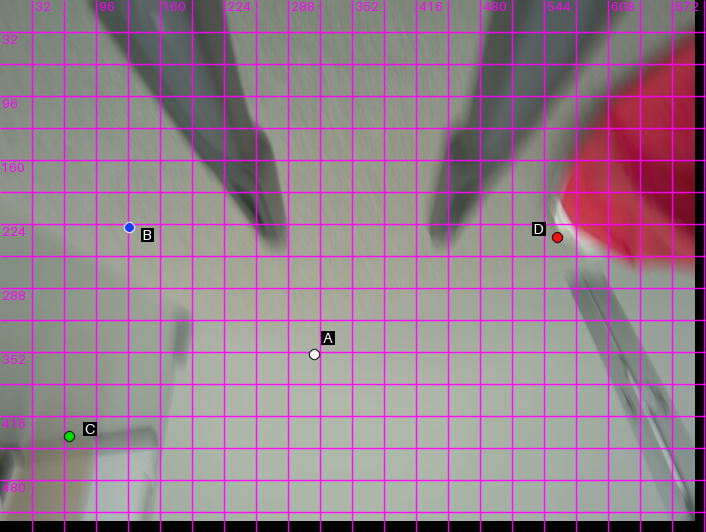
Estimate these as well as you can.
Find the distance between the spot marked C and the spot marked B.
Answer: approx. 3.981 meters
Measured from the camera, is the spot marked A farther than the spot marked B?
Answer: yes
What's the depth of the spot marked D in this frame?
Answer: approx. 0.326 meters
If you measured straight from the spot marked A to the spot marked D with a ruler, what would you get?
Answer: approx. 0.624 meters
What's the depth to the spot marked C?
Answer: approx. 3.181 meters
